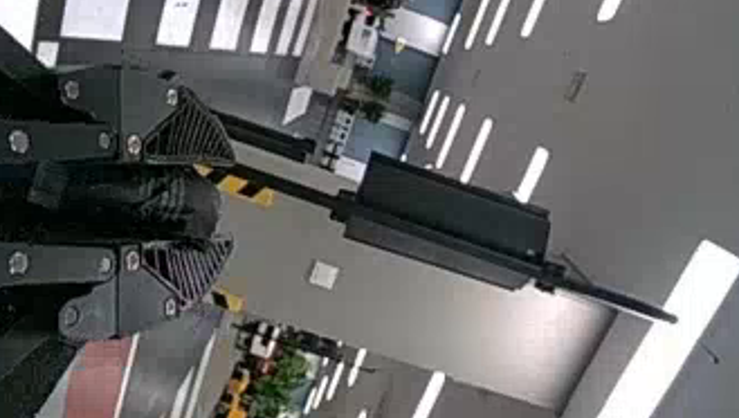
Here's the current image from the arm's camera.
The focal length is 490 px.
depth reading for the spot at (407,349) (feet)	9
depth reading for the spot at (636,248) (feet)	8
depth reading for the spot at (376,340) (feet)	8
depth reading for the spot at (648,156) (feet)	9
